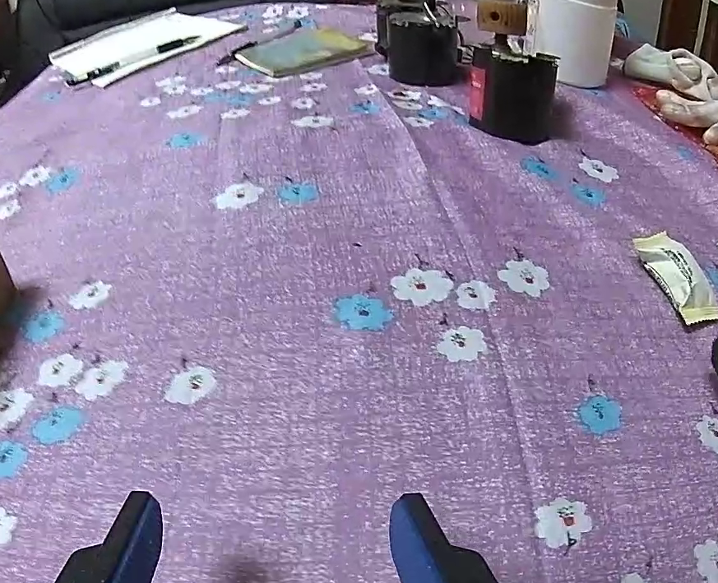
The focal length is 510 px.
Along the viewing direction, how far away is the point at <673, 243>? 22.5 centimeters.
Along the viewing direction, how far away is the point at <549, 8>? 37.8 centimeters.
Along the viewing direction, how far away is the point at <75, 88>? 43.6 centimeters.
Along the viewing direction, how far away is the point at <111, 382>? 17.8 centimeters.
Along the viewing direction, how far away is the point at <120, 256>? 23.5 centimeters.
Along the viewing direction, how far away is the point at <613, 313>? 21.2 centimeters.
